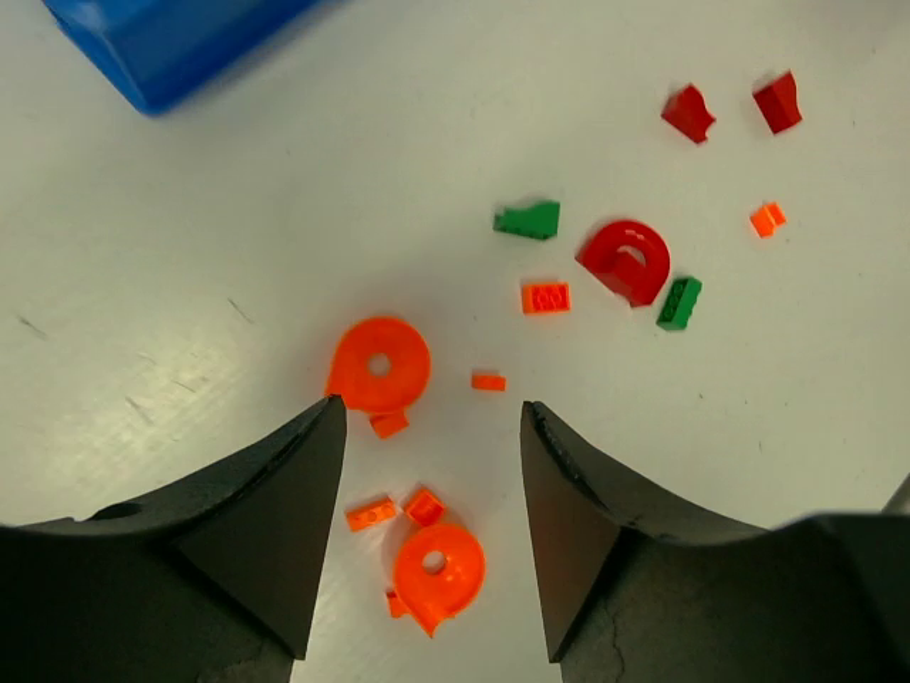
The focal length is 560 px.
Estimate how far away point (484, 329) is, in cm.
30.5
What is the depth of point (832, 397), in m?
0.377
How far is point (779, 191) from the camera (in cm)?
36.7
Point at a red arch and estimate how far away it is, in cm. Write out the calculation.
Location: (624, 259)
Edges: (596, 230), (662, 285)
Size in pixels = √((662 - 596)² + (285 - 230)²) = 86 px
Physical size ≈ 4.9 cm
Depth = focal length × physical size / size in pixels = 560 × 4.9 / 86 = 31.9 cm
